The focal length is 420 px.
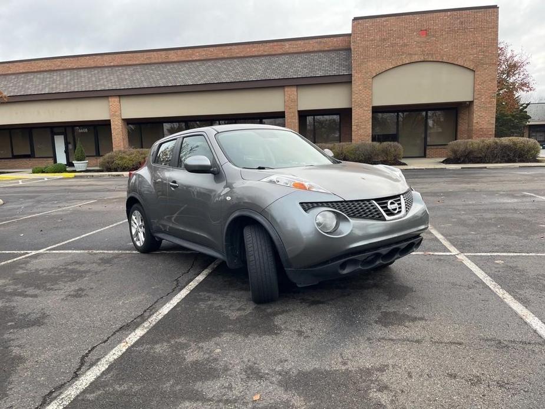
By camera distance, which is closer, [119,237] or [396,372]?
[396,372]

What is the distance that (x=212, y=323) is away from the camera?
3.63 meters

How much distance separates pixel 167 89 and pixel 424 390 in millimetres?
24674

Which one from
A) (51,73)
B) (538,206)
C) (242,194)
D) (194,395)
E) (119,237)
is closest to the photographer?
(194,395)

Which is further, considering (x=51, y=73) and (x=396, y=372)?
(x=51, y=73)

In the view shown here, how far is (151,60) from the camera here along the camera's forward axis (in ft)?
94.6

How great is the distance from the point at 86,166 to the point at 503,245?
26545mm

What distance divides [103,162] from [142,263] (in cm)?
2021

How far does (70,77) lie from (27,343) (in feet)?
93.2

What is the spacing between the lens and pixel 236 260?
4.16m

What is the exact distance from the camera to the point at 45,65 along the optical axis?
30.2 m

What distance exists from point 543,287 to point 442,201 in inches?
236

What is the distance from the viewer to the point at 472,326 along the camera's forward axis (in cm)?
337

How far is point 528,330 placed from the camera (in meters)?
3.24

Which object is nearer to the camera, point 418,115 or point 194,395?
point 194,395

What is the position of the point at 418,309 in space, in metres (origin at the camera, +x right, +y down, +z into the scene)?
(1.29, 0.93, 3.74)

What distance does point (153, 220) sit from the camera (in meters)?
5.57

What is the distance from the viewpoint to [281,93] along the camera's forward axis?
2391 centimetres

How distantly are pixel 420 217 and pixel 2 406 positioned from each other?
3525 millimetres

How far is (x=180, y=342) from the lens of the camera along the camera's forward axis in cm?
331

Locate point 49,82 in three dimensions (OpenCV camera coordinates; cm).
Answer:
(-1454, -792, 2745)

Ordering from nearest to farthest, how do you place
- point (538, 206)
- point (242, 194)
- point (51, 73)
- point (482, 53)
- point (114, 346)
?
1. point (114, 346)
2. point (242, 194)
3. point (538, 206)
4. point (482, 53)
5. point (51, 73)

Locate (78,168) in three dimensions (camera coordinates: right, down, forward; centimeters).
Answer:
(-1173, -219, 2545)
